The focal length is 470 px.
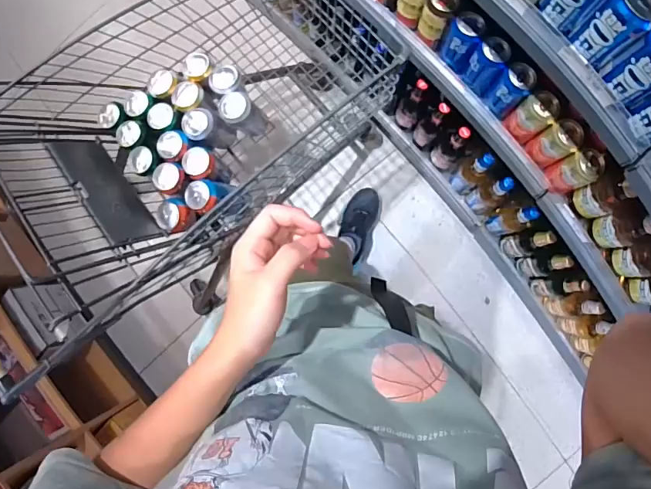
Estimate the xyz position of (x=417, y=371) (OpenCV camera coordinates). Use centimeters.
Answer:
(7.8, 10.6, 38.6)

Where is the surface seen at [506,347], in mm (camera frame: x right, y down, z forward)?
(586, 317, 1419)

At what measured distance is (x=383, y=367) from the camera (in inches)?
15.53

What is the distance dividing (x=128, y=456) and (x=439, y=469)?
0.848 ft

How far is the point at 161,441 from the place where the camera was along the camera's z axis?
354 mm

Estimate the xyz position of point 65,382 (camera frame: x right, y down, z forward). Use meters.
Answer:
(-0.814, 0.404, 1.269)

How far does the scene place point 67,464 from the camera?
0.305 meters

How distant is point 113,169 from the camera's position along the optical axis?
895 mm

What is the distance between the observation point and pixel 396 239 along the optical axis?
145.3 cm

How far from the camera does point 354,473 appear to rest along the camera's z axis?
0.884 ft

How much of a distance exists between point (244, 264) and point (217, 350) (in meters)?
0.071

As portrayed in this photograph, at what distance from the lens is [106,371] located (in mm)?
1386

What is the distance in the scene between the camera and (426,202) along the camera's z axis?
4.819ft

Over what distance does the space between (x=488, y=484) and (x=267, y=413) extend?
0.163m

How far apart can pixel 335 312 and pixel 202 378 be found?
22.7cm

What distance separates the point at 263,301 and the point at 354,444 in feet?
0.411

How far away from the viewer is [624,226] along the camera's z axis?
2.492 ft

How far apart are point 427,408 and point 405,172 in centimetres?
118.5
